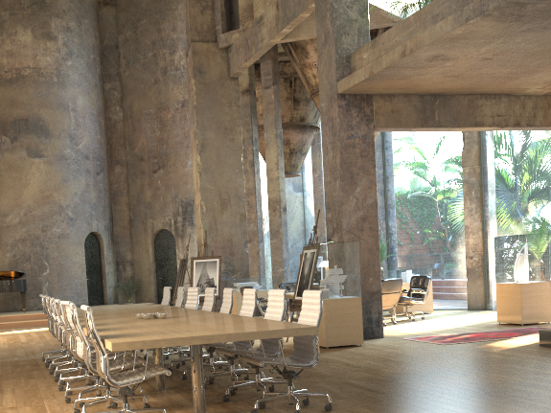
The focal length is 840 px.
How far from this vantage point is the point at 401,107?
13.8 m

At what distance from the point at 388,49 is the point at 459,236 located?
28.4m

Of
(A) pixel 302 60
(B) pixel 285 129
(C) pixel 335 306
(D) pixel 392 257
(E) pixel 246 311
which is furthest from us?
(D) pixel 392 257

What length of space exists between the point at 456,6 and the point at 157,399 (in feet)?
19.4

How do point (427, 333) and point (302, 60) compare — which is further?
point (302, 60)

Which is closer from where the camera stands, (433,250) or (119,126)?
(119,126)

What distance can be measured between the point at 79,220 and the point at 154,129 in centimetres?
378

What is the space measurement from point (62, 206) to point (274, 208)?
8537mm

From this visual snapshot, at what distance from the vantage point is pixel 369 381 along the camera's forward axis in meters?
8.55

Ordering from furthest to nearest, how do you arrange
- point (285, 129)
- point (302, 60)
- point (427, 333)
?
point (285, 129), point (302, 60), point (427, 333)

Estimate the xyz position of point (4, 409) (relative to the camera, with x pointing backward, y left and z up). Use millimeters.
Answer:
(-7964, 2640, -1963)

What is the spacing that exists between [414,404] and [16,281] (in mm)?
18147

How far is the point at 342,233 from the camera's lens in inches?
525

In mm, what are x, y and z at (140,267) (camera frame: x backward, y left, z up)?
(-27158, 4367, -1979)

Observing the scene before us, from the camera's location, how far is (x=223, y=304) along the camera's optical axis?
987 centimetres

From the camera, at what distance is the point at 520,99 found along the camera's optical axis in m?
14.5

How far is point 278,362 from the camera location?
22.1 ft

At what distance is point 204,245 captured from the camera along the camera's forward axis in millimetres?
18291

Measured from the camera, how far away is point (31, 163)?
24.9m

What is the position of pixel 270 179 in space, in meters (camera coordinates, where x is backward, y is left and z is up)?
(-19.55, 0.11, 0.59)

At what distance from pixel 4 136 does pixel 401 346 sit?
54.5 feet

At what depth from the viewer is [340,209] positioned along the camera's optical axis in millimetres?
13391

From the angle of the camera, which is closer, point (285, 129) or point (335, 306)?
point (335, 306)
